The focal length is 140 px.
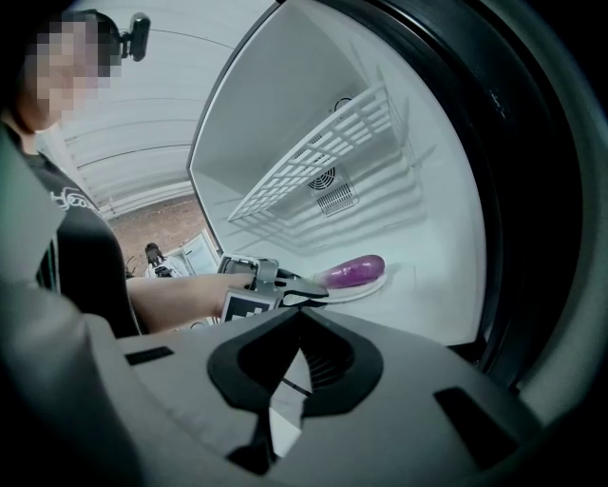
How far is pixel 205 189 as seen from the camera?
11.64 inches

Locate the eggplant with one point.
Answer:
(355,270)

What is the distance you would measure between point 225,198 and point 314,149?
258 mm

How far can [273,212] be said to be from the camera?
418 mm

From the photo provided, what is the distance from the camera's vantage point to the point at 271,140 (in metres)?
0.308

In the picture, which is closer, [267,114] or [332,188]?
[267,114]

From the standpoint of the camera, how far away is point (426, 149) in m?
0.096

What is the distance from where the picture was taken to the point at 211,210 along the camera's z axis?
0.974 ft

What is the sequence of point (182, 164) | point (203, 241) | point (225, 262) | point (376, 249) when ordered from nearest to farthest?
point (225, 262), point (376, 249), point (203, 241), point (182, 164)

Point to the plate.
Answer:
(368, 289)

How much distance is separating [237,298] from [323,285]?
0.172 metres

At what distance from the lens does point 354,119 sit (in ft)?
0.432

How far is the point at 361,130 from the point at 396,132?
0.068 m

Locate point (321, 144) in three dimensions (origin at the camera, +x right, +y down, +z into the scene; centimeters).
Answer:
(2.4, -12.3, 16.7)

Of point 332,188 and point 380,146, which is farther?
point 332,188

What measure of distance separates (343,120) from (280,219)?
330 mm

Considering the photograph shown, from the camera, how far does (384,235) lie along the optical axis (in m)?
0.288

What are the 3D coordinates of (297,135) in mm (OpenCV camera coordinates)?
(-13, -254, 311)

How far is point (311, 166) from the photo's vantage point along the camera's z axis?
9.23 inches
